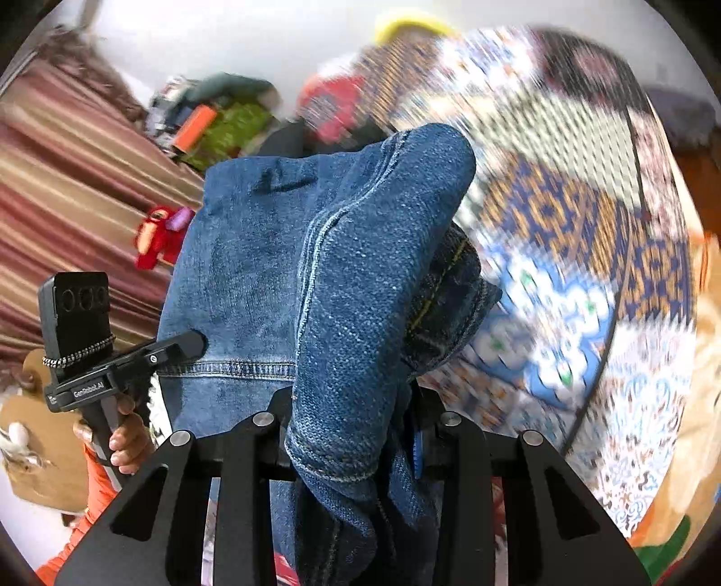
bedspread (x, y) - (563, 253)
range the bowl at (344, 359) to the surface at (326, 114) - Not in view
